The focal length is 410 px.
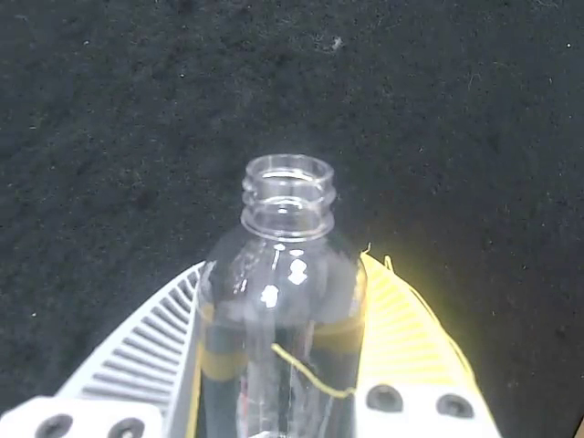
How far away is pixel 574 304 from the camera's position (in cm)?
22.4

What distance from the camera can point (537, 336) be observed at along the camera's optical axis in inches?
8.40

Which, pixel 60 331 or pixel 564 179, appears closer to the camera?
pixel 60 331

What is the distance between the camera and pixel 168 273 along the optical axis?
0.176 meters

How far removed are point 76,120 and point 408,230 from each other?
6.46 inches

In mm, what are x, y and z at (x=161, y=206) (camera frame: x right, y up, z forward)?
(-53, 3, 182)

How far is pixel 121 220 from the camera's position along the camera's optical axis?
17.7 centimetres

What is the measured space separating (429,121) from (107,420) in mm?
213

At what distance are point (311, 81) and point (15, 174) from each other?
0.471 ft

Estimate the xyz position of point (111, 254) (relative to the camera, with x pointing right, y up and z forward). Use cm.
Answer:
(-7.0, -1.7, 17.2)

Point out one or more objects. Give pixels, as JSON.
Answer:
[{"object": "clear uncapped bottle", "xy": [278, 311]}]

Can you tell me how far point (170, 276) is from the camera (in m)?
0.176

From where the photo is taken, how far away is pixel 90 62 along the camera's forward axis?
0.627 feet

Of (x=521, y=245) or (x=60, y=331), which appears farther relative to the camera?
(x=521, y=245)

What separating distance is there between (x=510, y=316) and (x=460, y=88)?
13.0 centimetres

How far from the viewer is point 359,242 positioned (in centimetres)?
20.2

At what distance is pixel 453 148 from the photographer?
0.231 m

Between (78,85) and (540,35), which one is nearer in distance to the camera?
(78,85)
